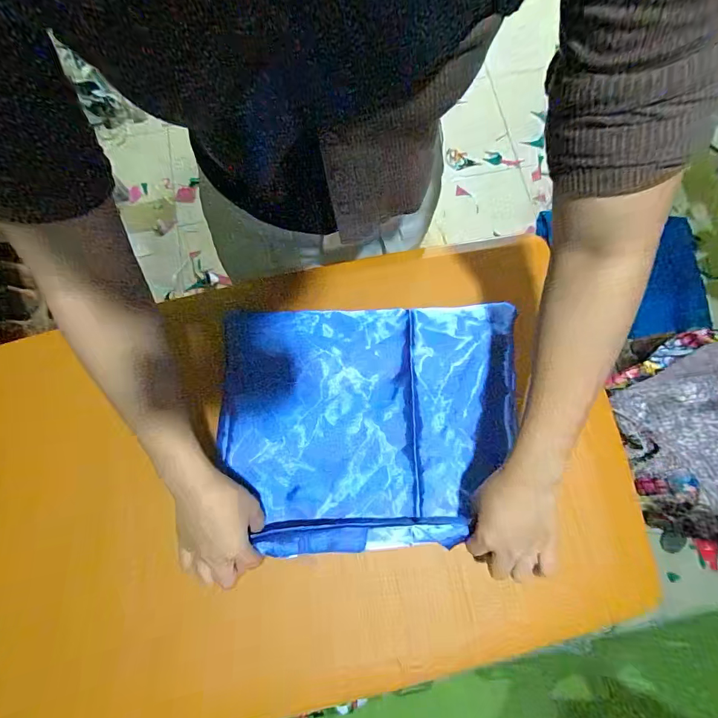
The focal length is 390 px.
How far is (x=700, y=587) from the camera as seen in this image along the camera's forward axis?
1.057 metres

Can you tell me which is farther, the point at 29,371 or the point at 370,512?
the point at 29,371

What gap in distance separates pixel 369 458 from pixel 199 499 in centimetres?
18.9

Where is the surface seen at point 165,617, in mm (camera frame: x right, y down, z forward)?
(-354, 474, 715)

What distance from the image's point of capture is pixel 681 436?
0.606m

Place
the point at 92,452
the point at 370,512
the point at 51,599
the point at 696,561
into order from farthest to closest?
the point at 696,561
the point at 92,452
the point at 51,599
the point at 370,512

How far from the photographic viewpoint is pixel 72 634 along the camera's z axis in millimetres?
584

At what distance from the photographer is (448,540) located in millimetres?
400

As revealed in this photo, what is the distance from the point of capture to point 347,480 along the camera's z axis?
0.459 meters

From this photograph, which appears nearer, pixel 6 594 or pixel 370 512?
pixel 370 512

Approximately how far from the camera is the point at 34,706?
1.719 feet

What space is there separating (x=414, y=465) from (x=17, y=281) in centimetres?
89.2

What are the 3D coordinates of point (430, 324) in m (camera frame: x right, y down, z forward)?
(0.087, -0.042, 0.472)

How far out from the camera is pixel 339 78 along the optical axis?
321mm

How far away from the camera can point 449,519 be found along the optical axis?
0.443 meters

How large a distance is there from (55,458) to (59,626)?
0.804 ft

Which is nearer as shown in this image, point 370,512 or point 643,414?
point 370,512

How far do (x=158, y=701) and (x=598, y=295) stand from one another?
34.76 inches

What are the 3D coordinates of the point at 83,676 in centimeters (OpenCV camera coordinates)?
(-41.0, 47.2, 58.0)

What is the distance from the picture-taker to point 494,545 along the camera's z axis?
0.366 meters

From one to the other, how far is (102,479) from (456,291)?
69.6 centimetres

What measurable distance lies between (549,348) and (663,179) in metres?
0.135

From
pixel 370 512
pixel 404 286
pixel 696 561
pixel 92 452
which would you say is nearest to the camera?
pixel 370 512
